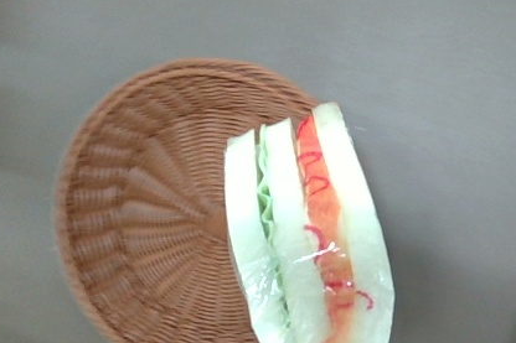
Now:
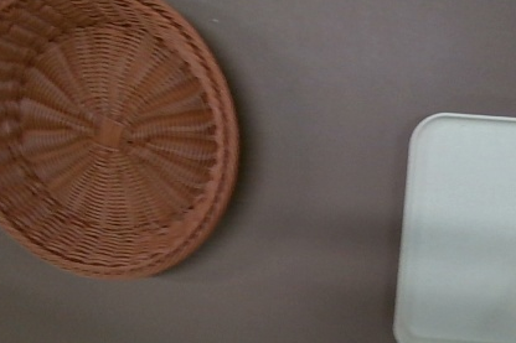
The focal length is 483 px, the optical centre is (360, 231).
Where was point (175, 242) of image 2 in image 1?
out of view
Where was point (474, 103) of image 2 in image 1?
out of view
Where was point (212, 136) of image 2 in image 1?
hidden
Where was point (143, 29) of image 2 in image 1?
hidden
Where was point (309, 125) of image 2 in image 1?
[435, 255]
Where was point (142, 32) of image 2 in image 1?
hidden
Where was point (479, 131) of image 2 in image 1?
out of view
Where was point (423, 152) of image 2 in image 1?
out of view
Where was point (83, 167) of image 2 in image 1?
[179, 251]
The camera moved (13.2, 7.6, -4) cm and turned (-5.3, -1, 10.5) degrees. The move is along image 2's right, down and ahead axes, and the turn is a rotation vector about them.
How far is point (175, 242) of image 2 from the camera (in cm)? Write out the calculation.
Same point in image 1: out of view, so can't triangulate
Depth ~ 49.0 cm
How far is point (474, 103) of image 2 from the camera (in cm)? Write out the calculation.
Same point in image 1: out of view, so can't triangulate
Depth ~ 48.2 cm
